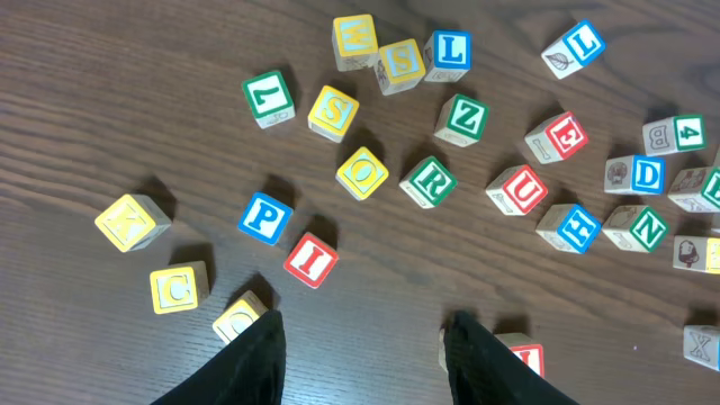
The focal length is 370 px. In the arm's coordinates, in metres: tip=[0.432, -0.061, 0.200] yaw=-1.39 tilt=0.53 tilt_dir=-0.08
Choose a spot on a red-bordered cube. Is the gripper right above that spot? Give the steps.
Red-bordered cube: pixel (311, 260)
Spot straight below the gripper: (325, 261)
Offset right in the picture ≈ -0.011 m
Offset up in the picture ≈ 0.001 m
Picture right, in the arm's axes = (cos(yaw), sin(yaw)) = (cos(-1.39), sin(-1.39)) = (0.180, -0.984)
Picture up, in the arm's axes = (-sin(yaw), cos(yaw)) = (0.984, 0.180)
Move = offset right × picture right + offset up × picture up = -0.011 × (0.180, -0.984) + 0.001 × (0.984, 0.180) = (-0.001, 0.011) m
Goal = tip + move = (0.432, -0.061) + (-0.001, 0.011) = (0.431, -0.050) m
Length of the move = √((-0.001)² + 0.011²) = 0.011 m
Lined up (within 0.02 m)? 0.011 < 0.02, so yes
